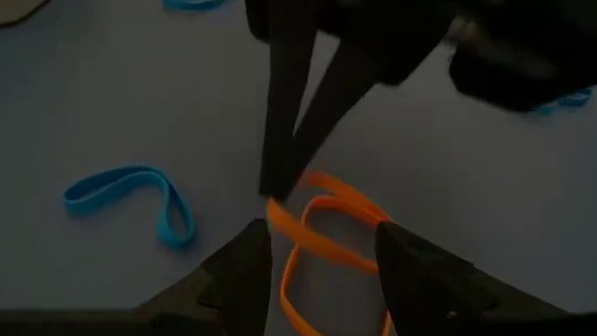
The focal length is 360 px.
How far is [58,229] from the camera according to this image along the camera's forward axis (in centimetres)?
14.2

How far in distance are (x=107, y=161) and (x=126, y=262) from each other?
0.187ft

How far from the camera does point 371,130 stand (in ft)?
0.71

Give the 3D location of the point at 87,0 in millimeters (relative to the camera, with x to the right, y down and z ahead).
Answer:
(-164, -130, 278)

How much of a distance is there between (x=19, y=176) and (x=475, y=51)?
0.20 m

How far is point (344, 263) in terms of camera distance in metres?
0.15

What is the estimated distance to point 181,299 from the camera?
60 mm

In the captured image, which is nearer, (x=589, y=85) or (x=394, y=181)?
(x=589, y=85)

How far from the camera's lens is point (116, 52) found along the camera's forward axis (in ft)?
0.77

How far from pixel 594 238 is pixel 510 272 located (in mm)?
60

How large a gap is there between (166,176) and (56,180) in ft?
0.17

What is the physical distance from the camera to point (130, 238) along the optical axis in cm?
14.5

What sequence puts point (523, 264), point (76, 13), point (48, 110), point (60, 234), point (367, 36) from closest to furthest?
point (367, 36), point (60, 234), point (523, 264), point (48, 110), point (76, 13)

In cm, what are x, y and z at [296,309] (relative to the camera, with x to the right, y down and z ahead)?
(-0.1, 5.4, 13.5)

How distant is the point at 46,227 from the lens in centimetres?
14.2

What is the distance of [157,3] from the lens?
29.1cm

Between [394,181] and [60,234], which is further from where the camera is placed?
[394,181]

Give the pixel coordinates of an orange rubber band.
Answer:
(324, 274)
